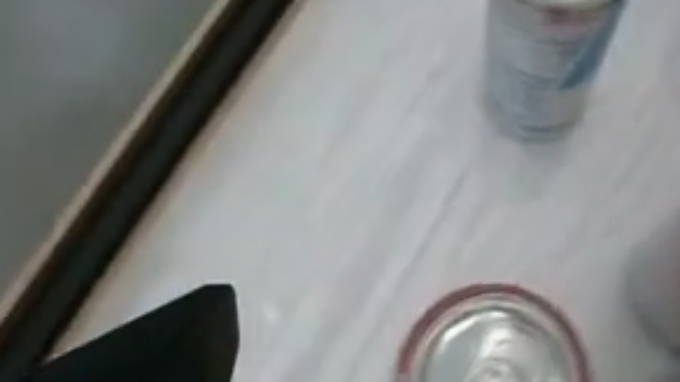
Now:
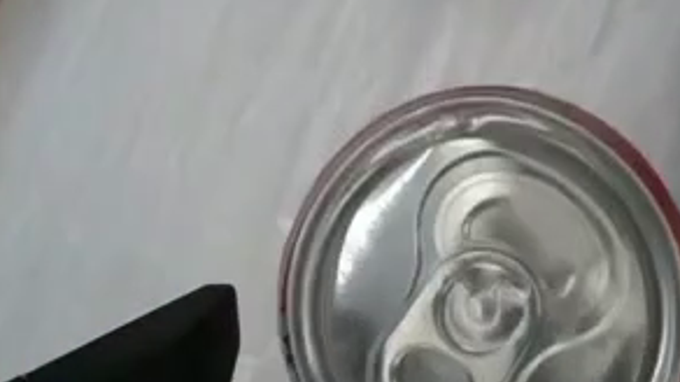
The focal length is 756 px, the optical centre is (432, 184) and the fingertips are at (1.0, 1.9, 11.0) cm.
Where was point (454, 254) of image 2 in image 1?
[486, 359]
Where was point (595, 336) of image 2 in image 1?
out of view
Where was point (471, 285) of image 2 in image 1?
[492, 374]
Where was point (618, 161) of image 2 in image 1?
[562, 335]
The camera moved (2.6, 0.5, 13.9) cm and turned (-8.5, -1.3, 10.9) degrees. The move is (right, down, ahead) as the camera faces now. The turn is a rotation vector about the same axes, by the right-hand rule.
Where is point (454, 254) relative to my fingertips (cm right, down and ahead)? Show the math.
Match in image 1: (486, 359)
Lens distortion: small
Corrected for the turn = (486, 359) rotated by (8.5, 1.3, -10.9) degrees = (523, 230)
Shift in x = 523 - 454 = 69 px
Pixels from centre = 523 - 432 = 91 px
Depth = (focal length × move right - pixels from centre × move ahead) / shift = (756 × 2.6 - 91 × 13.9) / 69 = (1965.6 - 1264.9) / 69 = 700.7 / 69 = 10.2 cm
Right of the camera = (x - centre x) × depth / focal length = (454 - 432) × 10.2 / 756 = 0.3 cm
Down from the camera = (y - centre y) × depth / focal length = (254 - 184) × 10.2 / 756 = 0.9 cm
Offset = (right, down, depth) - fingertips = (0.3, 0.9, 10.2) - (1.0, 1.9, 11.0) = (-0.7, -1.0, -0.8) cm
Between the fingers? maybe
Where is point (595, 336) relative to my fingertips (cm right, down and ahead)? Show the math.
Match in image 1: out of view, so can't triangulate
Depth ≈ 9.9 cm
Right of the camera = (x - centre x) × depth / focal length = (595 - 432) × 9.9 / 756 = 2.1 cm
Down from the camera = (y - centre y) × depth / focal length = (336 - 184) × 9.9 / 756 = 2.0 cm
Offset = (right, down, depth) - fingertips = (2.1, 2.0, 9.9) - (1.0, 1.9, 11.0) = (1.1, 0.1, -1.1) cm
Between the fingers? yes
